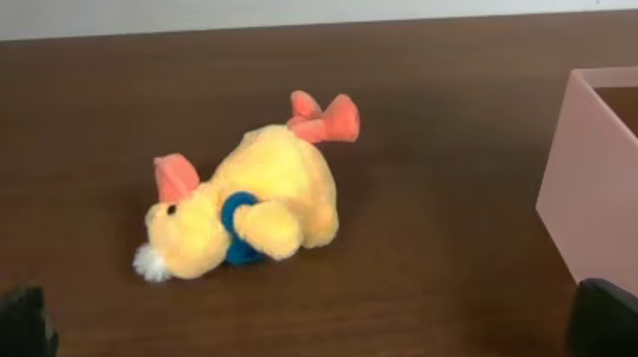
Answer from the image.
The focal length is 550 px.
Query: Tell me whether the jaws would still fall short of the yellow plush duck once pushed 32 cm along their axis. (Y/N)
Result: N
Query: Find the left/right offset of the yellow plush duck relative to the tips of the gripper. I need it in cm. Round it.
Result: Left 4 cm
